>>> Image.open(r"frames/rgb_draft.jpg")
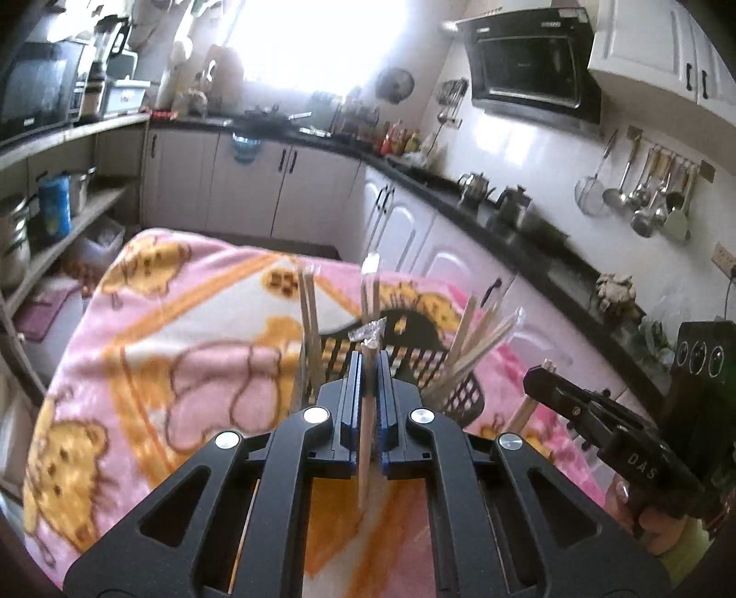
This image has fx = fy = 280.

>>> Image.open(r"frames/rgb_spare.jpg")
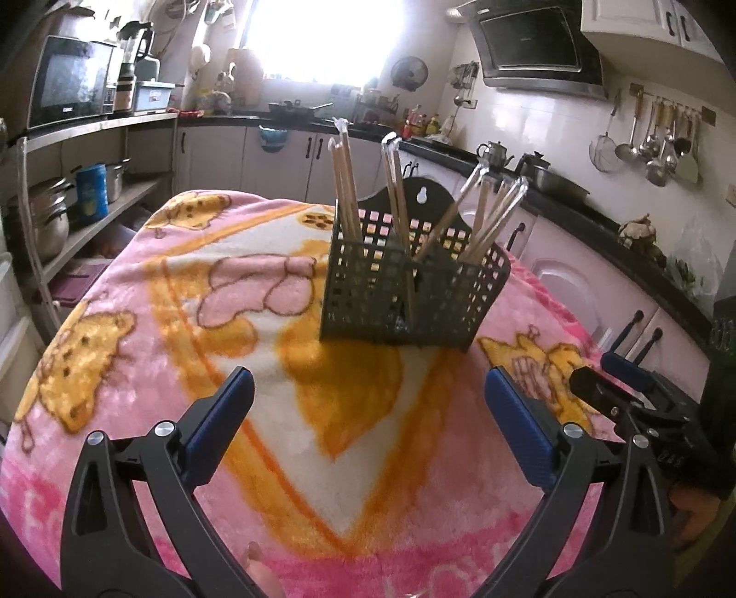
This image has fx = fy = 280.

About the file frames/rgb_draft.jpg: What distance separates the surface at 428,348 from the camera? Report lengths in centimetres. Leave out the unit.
28.6
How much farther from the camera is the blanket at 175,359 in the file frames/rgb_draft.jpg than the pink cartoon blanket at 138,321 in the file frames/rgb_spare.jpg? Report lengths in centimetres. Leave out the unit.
5.8
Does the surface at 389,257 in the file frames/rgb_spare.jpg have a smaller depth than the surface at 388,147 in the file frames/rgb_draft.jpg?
yep
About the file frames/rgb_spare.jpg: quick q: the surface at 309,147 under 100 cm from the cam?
nope
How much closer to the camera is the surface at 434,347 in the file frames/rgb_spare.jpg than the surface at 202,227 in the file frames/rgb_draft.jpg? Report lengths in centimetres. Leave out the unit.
112.6
